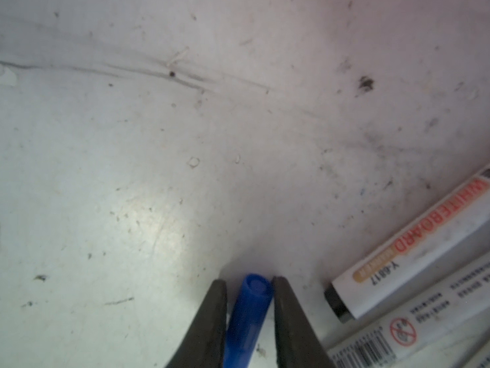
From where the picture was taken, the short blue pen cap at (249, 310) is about 87 mm away.
